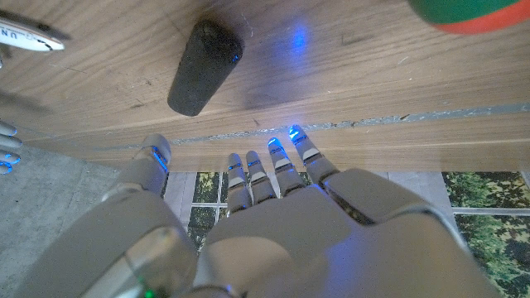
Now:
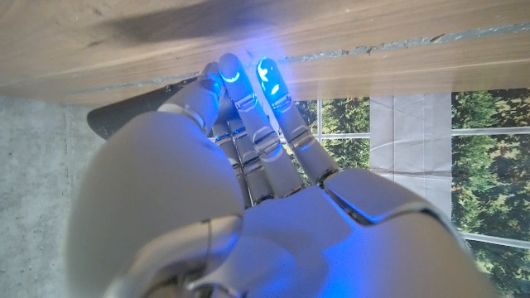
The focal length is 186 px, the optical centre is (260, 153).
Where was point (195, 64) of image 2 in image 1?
[211, 129]
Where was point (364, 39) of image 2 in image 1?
[347, 114]
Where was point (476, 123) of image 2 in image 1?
[474, 203]
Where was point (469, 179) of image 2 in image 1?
[488, 264]
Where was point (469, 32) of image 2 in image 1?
[429, 114]
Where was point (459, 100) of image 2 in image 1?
[450, 179]
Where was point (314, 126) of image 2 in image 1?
hidden
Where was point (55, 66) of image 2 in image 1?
[97, 123]
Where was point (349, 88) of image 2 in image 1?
[344, 161]
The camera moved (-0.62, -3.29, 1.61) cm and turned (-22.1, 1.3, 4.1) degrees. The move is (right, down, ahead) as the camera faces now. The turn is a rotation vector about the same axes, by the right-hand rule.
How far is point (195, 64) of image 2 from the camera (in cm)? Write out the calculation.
Same point in image 1: (211, 129)
Lens distortion: small, but non-square pixels can throw off triangulation
Depth ≈ 27.0 cm
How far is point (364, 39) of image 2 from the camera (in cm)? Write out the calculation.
Same point in image 1: (347, 114)
Lens distortion: small, but non-square pixels can throw off triangulation
Depth ≈ 19.1 cm
